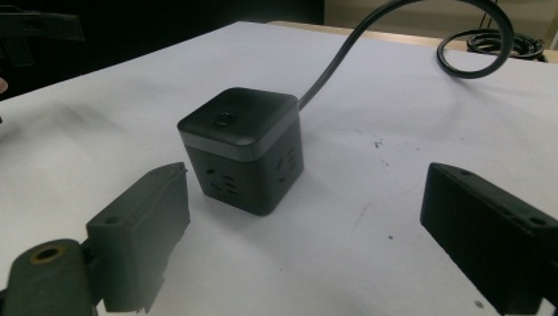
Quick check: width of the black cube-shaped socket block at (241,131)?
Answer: 7.1 centimeters
